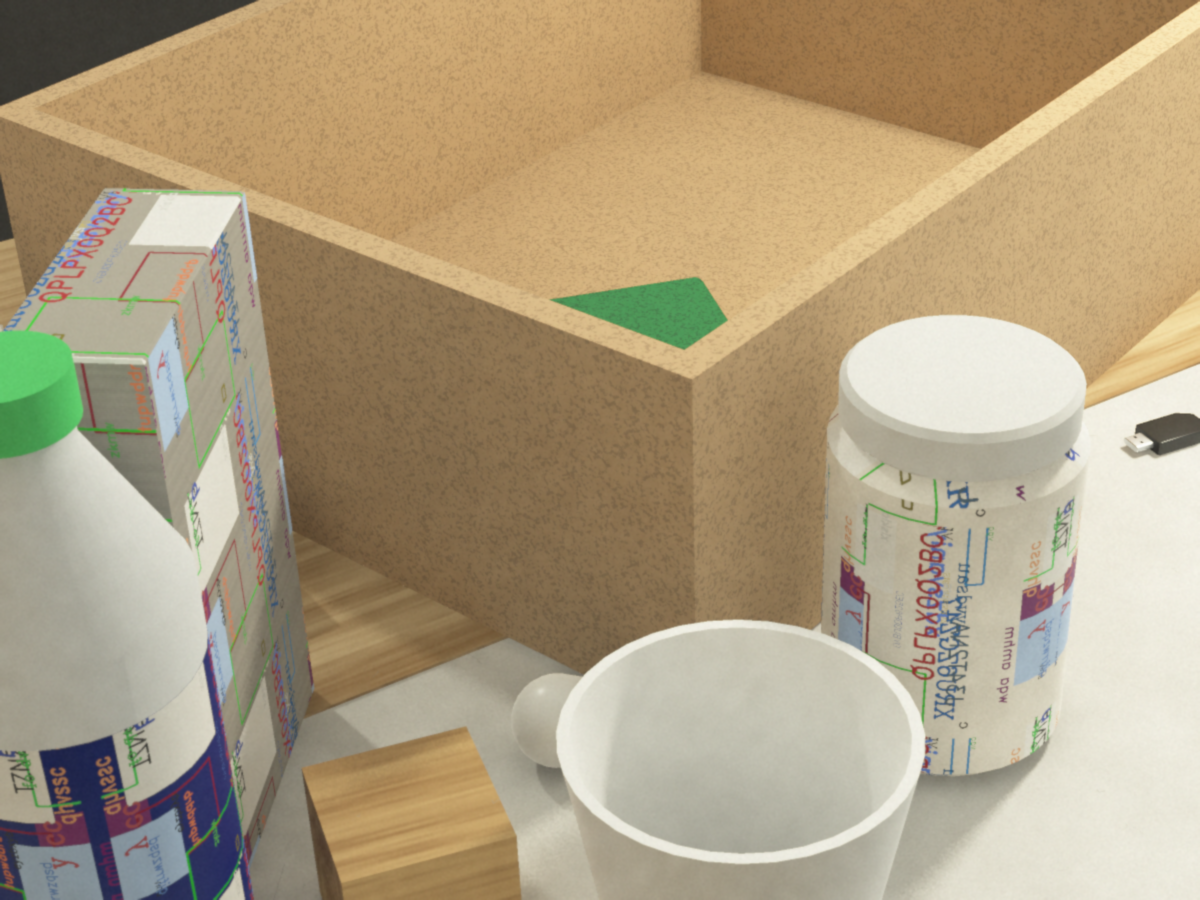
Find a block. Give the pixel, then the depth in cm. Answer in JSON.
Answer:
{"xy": [411, 824], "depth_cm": 51.5}

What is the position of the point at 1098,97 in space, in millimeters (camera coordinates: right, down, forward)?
(165, -116, 684)

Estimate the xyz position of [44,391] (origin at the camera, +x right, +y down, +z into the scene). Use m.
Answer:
(-0.112, -0.012, 0.418)

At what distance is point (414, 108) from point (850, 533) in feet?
1.219

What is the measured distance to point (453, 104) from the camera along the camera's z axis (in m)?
0.875

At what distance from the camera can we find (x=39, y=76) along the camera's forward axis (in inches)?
46.33

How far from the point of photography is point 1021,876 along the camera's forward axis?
0.554m

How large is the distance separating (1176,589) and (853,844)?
0.239 metres

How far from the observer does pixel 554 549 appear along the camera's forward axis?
61.2cm

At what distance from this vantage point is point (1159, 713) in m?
0.608

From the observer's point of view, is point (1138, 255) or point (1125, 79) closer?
point (1125, 79)

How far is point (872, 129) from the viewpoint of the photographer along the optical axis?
94.8 cm

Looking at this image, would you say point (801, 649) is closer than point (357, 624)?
Yes

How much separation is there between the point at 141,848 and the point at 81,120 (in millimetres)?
341

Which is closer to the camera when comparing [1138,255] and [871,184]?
[1138,255]

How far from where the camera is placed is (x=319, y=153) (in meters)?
0.822

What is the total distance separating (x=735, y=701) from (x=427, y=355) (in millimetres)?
148

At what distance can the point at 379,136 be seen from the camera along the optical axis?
0.846 metres
